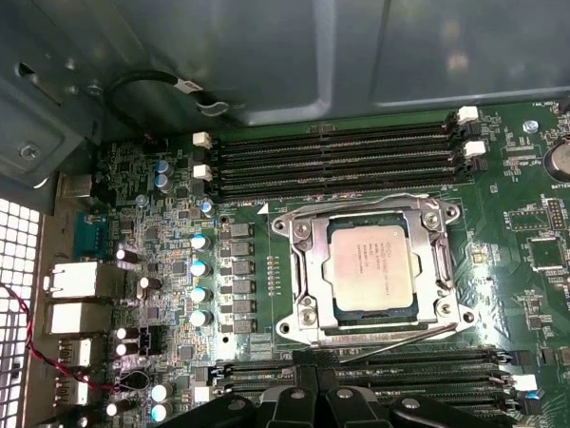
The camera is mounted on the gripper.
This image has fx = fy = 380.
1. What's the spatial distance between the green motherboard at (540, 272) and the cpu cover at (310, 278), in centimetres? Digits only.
11.9
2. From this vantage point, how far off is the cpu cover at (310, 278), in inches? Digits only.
7.8
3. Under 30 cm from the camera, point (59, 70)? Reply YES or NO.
YES.
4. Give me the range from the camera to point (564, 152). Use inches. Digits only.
7.8
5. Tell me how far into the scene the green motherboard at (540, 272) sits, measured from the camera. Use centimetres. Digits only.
19.0
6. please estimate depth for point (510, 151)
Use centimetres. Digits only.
20.9
